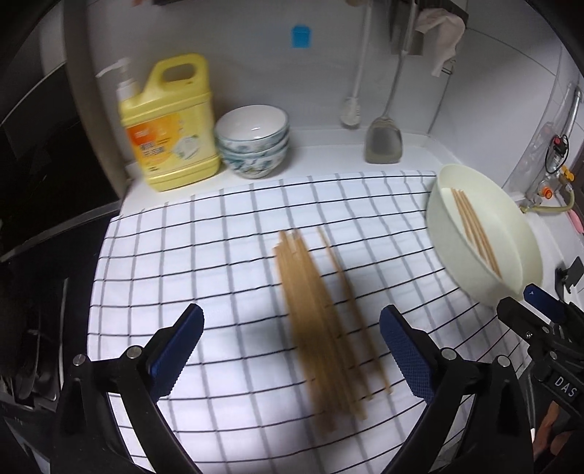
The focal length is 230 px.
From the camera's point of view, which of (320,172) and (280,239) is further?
(320,172)

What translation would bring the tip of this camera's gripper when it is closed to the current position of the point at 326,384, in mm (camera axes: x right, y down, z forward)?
(36, 110, 66)

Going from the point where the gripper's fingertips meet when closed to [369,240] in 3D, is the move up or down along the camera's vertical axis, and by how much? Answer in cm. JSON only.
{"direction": "up", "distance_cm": 4.0}

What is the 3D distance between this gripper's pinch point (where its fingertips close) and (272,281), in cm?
13.4

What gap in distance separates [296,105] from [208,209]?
25.8 cm

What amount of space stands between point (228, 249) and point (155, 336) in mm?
215

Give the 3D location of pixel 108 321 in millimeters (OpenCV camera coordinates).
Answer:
(-233, 98, 200)

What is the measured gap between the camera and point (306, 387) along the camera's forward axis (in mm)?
194

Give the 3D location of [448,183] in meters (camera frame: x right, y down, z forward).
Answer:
(0.315, -0.120, 0.359)

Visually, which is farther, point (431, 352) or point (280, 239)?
point (280, 239)

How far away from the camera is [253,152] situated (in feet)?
0.99

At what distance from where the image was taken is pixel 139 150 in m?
0.26

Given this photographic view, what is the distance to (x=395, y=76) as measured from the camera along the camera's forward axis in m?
0.34

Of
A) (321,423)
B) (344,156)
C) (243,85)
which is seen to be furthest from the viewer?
(344,156)

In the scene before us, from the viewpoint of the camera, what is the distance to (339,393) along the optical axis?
0.19m

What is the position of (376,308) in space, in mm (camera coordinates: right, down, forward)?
(102, 78, 250)

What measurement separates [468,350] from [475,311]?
0.07m

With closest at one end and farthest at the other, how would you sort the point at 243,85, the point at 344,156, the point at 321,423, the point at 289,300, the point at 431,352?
the point at 431,352 < the point at 321,423 < the point at 289,300 < the point at 243,85 < the point at 344,156

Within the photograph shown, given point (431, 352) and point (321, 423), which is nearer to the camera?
point (431, 352)

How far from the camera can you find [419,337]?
0.08 metres

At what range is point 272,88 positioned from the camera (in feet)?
1.07

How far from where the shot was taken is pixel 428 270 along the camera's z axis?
0.932 ft

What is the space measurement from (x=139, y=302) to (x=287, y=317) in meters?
0.19

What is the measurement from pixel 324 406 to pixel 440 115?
0.68 m

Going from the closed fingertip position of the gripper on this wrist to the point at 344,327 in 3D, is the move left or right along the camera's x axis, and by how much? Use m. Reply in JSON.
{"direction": "right", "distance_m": 0.059}

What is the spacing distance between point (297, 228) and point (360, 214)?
0.10m

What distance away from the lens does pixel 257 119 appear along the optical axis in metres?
0.33
